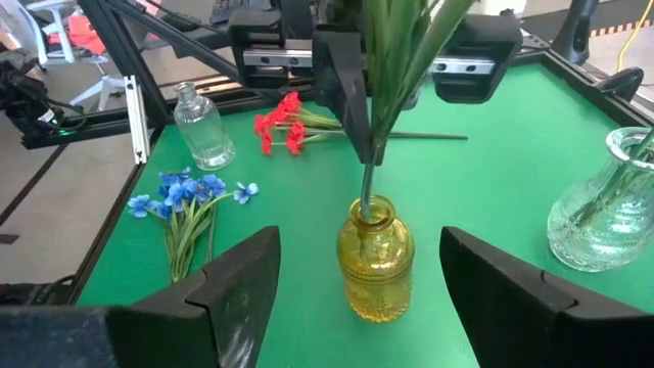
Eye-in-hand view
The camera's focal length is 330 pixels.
Query: Using depth, how far is the spot at x=280, y=40 from the spot at x=240, y=335? Round it.
Result: 0.19 m.
Query: How far would I have to move to get from the spot at x=608, y=299 to the spot at x=98, y=49 in a straight line? Round it.
Result: 2.92 m.
Query: What's the camera depth reading for the spot at x=608, y=299? Round it.
Result: 0.06 m.
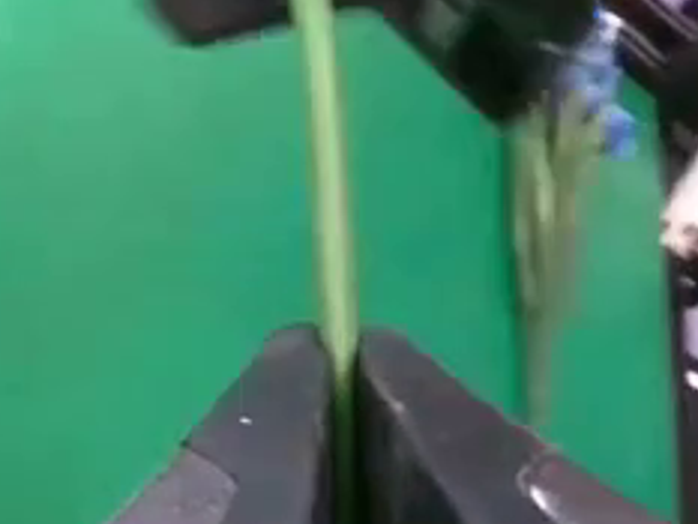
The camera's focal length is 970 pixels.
Query: Using depth, how far is the spot at x=256, y=250 from the spot at x=139, y=34? Round it.
Result: 0.10 m.
Query: How far would I have to move to get from the spot at x=537, y=7 to the spot at x=115, y=441 in a straight line? Round it.
Result: 0.21 m.
Query: What's the camera depth reading for the spot at x=537, y=7? Round it.
Result: 0.16 m.
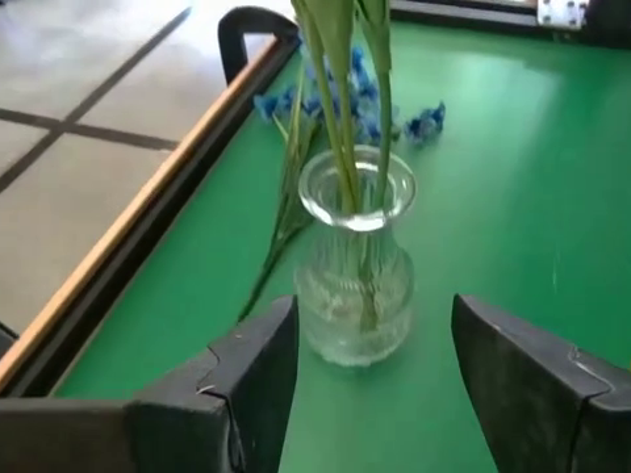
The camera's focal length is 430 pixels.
Query: Using depth, how far is the spot at x=159, y=67 from the vase at x=358, y=264? Round it.
Result: 2.25 m.
Query: How far would I have to move to get from the spot at x=260, y=360 to the spot at x=96, y=26 in a straight line? Round it.
Result: 2.91 m.
Query: What's the camera depth reading for the vase at x=358, y=264? Round it.
Result: 0.20 m.
